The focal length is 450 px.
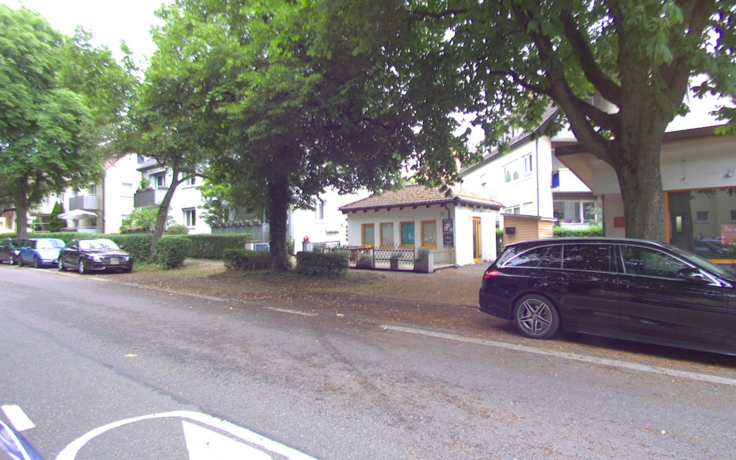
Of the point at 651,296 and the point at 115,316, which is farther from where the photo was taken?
the point at 115,316

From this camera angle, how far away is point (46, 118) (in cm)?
2941

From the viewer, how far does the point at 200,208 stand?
26.6 meters

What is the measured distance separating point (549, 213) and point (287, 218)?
15.3m

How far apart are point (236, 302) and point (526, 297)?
637 cm

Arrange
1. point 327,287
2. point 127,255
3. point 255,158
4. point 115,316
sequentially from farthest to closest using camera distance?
1. point 127,255
2. point 327,287
3. point 255,158
4. point 115,316

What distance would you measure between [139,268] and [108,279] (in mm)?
3677

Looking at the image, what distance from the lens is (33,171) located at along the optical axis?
32.4m

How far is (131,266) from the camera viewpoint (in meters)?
18.7

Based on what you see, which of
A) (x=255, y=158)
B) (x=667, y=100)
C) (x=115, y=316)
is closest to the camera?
(x=667, y=100)

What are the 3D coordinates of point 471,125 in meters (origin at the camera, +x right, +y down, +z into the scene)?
(2.14, -2.10, 9.21)

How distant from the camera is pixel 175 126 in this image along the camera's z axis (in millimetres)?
11828

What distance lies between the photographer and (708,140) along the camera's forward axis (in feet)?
36.9

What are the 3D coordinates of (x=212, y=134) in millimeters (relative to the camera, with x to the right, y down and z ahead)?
(-4928, -2932, 14258)

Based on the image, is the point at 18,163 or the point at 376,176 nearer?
the point at 376,176

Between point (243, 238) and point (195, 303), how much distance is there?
1350 centimetres

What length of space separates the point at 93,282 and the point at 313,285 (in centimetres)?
791

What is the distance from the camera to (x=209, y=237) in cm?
2497

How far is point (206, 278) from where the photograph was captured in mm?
16289

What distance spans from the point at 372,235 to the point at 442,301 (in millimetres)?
11939

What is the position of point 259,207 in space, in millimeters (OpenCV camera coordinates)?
(-3997, -793, 16514)

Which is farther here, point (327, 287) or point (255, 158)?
point (327, 287)

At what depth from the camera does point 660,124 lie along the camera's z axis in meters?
7.86
